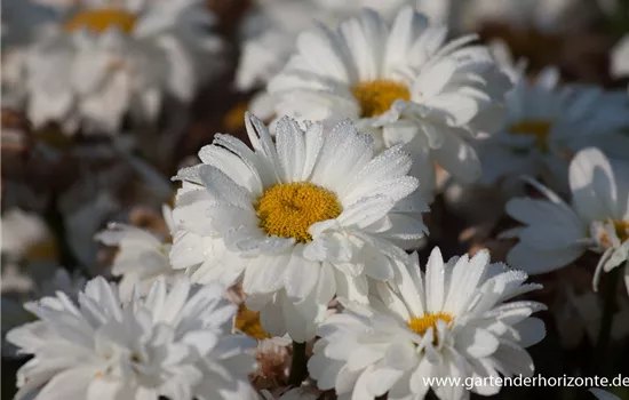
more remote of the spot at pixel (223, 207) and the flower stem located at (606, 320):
The flower stem located at (606, 320).
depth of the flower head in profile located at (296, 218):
417 mm.
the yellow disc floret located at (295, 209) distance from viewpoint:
421 mm.
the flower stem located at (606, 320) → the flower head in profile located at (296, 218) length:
117 mm.
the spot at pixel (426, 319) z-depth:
409 mm.
